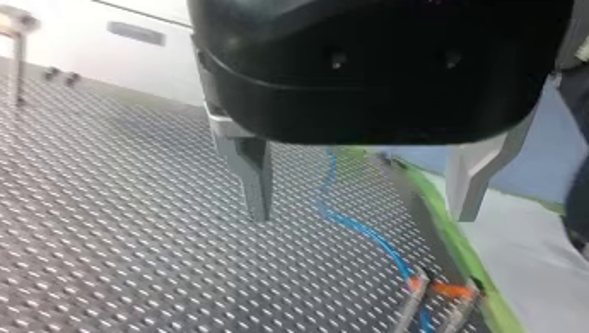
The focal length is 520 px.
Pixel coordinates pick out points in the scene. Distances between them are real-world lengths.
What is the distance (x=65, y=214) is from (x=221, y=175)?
0.204 m

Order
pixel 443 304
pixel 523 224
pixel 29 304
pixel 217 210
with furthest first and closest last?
pixel 523 224, pixel 217 210, pixel 443 304, pixel 29 304

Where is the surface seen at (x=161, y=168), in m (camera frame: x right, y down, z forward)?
(-0.156, 0.002, 0.617)

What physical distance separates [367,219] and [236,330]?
0.950ft

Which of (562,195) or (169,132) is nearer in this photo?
(169,132)

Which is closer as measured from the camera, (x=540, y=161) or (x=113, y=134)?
(x=113, y=134)

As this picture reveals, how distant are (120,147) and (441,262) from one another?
1.335ft

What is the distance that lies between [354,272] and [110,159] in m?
0.303

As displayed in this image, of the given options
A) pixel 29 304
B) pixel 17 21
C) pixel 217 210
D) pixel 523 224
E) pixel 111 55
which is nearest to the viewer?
pixel 29 304

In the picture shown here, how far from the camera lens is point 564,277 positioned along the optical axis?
697 mm

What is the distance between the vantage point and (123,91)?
81.5 cm

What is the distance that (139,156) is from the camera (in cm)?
63.1

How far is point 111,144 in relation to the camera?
640 mm

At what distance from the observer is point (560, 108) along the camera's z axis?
1.247 m

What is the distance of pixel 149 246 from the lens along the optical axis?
47.4 centimetres

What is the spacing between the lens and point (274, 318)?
16.95 inches

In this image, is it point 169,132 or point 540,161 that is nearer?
point 169,132

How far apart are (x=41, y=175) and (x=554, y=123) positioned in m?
1.088

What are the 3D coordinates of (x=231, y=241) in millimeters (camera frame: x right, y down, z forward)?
(-63, 75, 517)

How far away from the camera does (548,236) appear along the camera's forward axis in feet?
2.695

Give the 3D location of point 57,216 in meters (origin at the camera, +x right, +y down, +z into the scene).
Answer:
(-0.212, 0.045, 0.478)

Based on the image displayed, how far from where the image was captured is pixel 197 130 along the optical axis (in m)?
0.756

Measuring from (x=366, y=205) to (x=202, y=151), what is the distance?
0.231m
